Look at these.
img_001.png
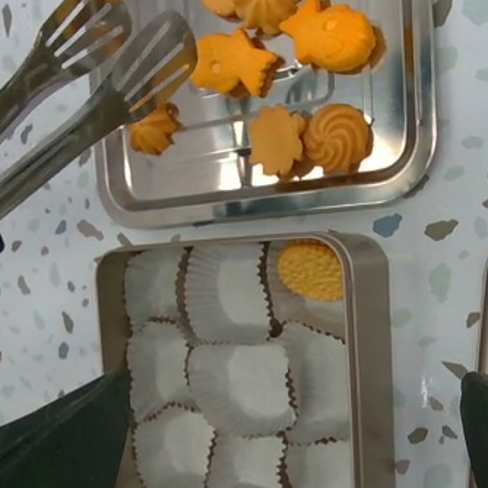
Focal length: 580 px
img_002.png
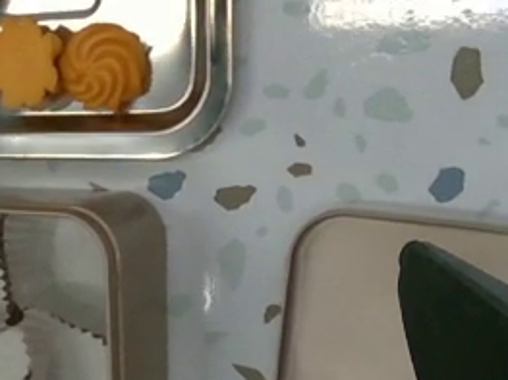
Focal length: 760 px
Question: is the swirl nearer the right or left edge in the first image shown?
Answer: Right

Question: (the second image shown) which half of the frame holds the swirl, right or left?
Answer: Left

